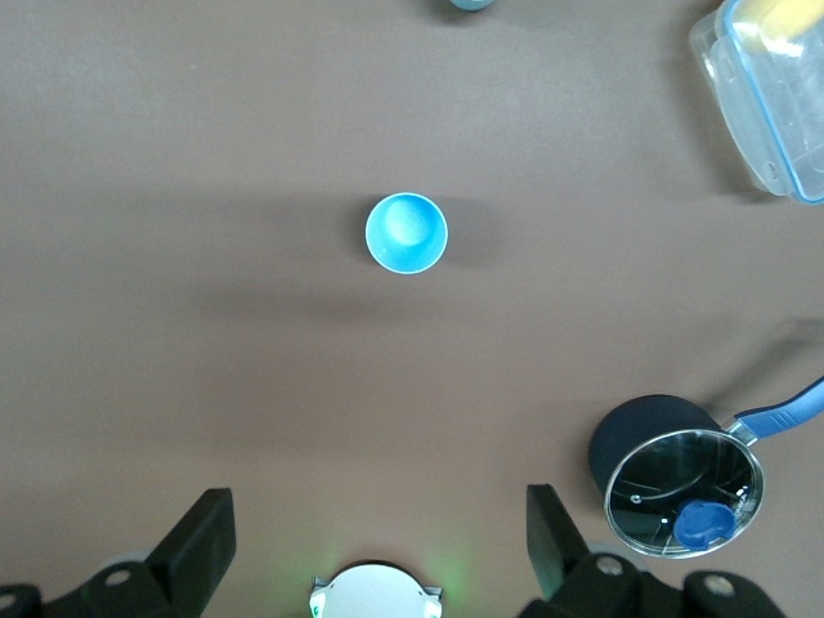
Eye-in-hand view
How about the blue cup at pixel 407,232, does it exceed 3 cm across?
yep
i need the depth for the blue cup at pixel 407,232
The distance from the camera to the blue cup at pixel 407,232 is 52.2 cm.
